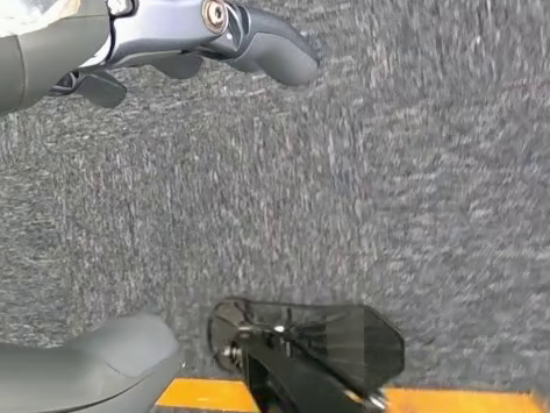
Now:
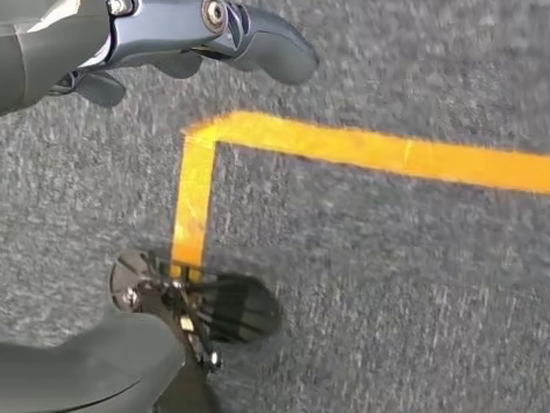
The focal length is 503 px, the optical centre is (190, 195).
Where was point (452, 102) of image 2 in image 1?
out of view
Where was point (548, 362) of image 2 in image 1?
out of view
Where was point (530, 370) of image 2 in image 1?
out of view
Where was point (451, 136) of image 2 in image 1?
out of view
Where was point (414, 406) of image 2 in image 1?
out of view
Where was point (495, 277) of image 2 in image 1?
out of view
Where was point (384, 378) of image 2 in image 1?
out of view
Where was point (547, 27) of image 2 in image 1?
out of view
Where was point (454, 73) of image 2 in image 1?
out of view
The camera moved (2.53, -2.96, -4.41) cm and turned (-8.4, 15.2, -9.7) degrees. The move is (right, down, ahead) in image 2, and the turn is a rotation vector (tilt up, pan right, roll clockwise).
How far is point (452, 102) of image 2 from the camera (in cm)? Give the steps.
Match in image 1: out of view, so can't triangulate
Estimated depth ≈ 35.8 cm
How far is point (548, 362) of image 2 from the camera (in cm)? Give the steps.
Match in image 1: out of view, so can't triangulate
Estimated depth ≈ 37.4 cm
